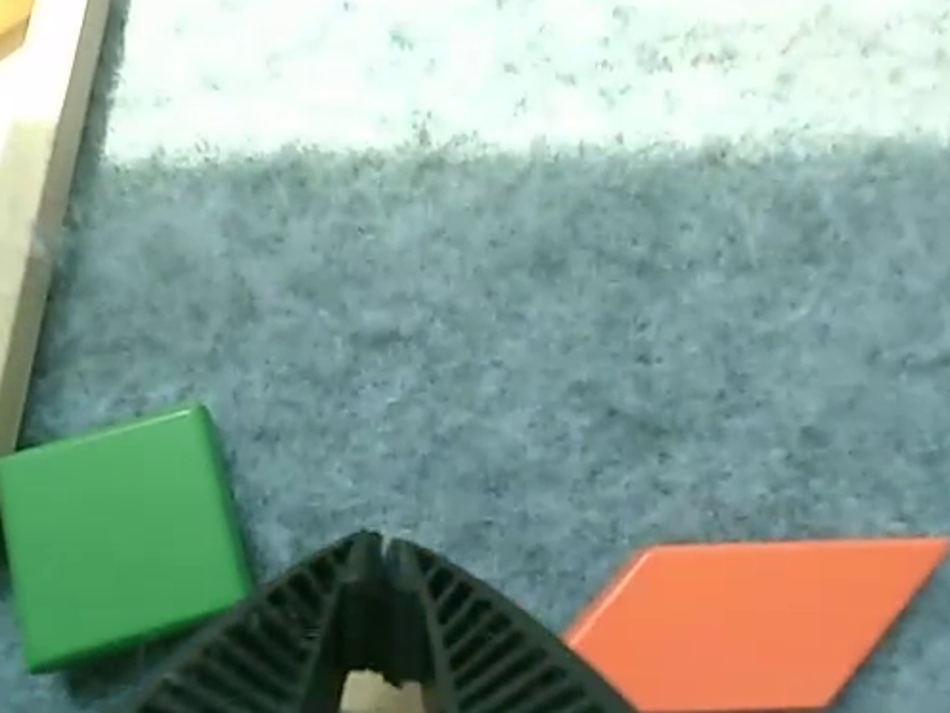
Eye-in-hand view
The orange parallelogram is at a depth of 133 mm.
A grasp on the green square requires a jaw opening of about 36 mm.
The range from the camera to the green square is 136 mm.
